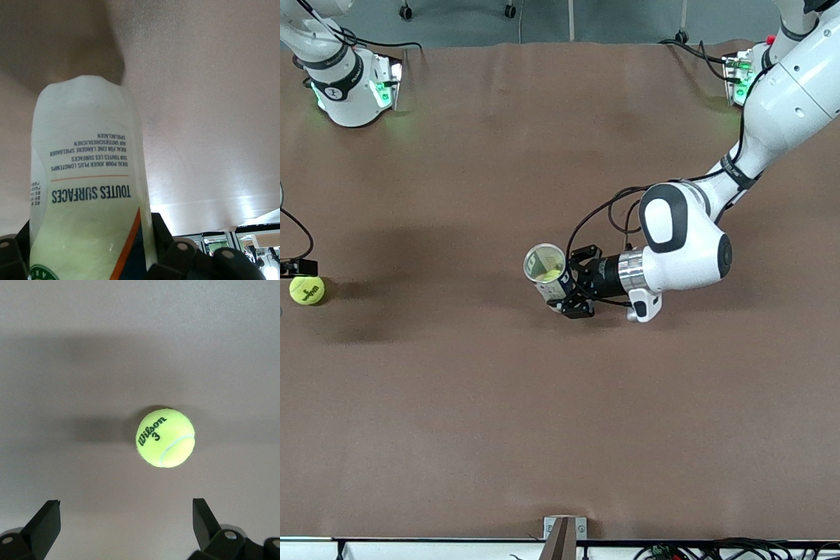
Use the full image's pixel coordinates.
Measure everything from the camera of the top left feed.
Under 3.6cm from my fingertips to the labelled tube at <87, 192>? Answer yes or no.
no
